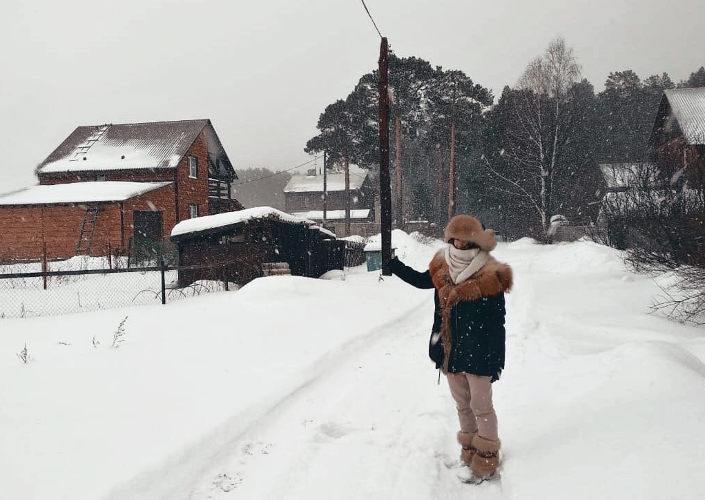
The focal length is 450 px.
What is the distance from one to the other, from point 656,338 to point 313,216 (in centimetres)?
4818

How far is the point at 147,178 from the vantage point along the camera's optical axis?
1100 inches

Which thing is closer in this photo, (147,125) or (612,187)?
(612,187)

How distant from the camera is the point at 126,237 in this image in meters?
23.3

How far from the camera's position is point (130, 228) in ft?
78.0

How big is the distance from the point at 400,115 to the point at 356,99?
4794 millimetres

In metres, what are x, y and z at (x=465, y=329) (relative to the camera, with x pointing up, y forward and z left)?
(-0.56, 3.22, -0.80)

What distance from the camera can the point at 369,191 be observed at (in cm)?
5543

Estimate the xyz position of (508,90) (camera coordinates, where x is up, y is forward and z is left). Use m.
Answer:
(15.21, 42.84, -14.86)

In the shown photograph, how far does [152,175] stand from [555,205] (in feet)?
100

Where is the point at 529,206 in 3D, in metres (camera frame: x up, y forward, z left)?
(3.51, 36.10, -14.23)

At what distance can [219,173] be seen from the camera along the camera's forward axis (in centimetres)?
3351

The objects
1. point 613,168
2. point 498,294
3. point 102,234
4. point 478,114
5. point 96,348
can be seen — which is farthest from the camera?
point 478,114

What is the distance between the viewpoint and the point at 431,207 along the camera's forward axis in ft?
155

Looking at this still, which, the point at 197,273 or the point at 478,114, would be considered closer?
the point at 197,273

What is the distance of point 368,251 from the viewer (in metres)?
17.0

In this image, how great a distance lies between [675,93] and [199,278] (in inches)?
1066

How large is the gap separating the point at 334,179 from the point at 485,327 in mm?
57906

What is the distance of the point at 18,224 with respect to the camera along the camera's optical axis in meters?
23.5

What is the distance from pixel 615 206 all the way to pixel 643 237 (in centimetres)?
257

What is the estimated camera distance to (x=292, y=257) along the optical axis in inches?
579

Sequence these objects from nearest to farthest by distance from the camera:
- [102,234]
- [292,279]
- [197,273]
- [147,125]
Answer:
1. [292,279]
2. [197,273]
3. [102,234]
4. [147,125]

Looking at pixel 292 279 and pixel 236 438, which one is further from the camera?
pixel 292 279
